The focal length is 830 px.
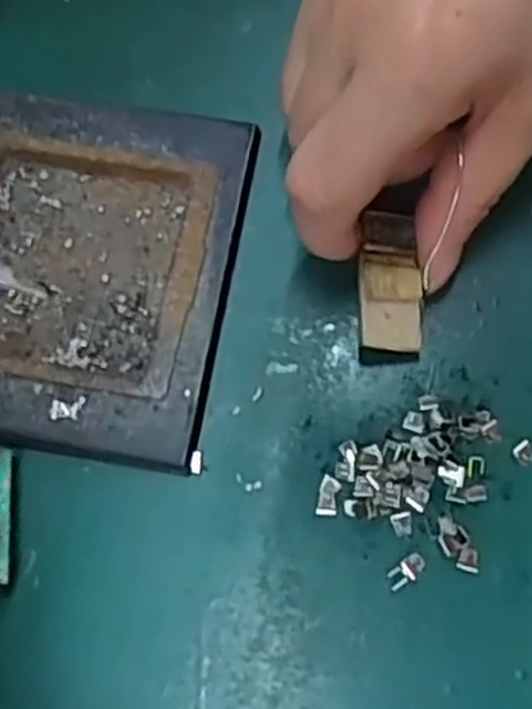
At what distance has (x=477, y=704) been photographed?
21.4 cm

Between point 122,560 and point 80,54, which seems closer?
point 122,560

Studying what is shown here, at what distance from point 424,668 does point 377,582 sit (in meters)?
0.02

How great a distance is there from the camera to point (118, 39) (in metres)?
0.27

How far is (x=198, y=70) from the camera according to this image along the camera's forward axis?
262 millimetres

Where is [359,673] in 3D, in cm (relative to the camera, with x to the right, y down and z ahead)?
(2.4, 7.7, 21.9)

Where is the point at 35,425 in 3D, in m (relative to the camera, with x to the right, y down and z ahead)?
(-0.060, 0.017, 0.227)

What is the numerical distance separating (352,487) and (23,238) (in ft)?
0.39

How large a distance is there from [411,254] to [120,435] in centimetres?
9.3

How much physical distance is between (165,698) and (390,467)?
7.9cm

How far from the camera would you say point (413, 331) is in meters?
0.23

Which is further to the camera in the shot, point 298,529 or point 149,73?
point 149,73

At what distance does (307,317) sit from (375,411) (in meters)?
0.03

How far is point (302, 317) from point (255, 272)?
0.77 inches

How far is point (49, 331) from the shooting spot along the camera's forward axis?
0.24 meters

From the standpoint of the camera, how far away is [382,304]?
226 millimetres

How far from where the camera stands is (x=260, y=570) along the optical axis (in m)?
0.23

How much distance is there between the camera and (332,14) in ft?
0.62

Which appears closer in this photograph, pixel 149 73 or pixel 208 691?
pixel 208 691

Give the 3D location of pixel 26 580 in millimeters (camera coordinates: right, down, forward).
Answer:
(-62, 57, 231)

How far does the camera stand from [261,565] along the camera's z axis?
0.23 m
